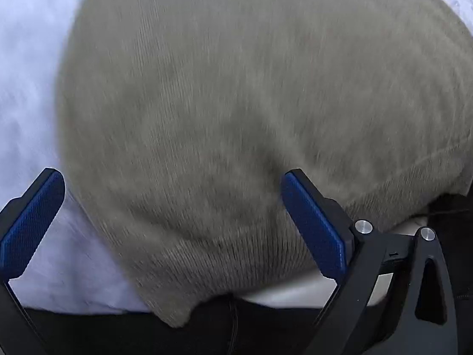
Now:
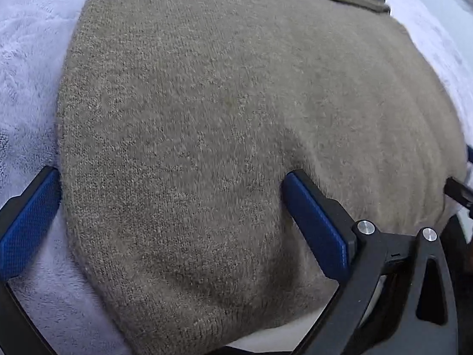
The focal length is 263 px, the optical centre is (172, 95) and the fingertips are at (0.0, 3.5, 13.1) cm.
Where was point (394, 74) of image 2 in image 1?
[386, 14]
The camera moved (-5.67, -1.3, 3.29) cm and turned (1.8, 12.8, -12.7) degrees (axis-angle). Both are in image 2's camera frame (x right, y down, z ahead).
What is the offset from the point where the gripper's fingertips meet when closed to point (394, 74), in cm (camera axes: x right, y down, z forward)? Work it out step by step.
Same point in image 1: (386, 14)
Lens distortion: too large to triangulate
Depth ≈ 17.8 cm
Right of the camera ≈ 20.6 cm
Down from the camera ≈ -1.9 cm
From the fingertips = (right, down, depth) − fingertips = (20.6, -1.9, 17.8) − (0.0, 3.5, 13.1) = (20.6, -5.4, 4.7) cm
If I closed now, would that point be between the fingertips? no
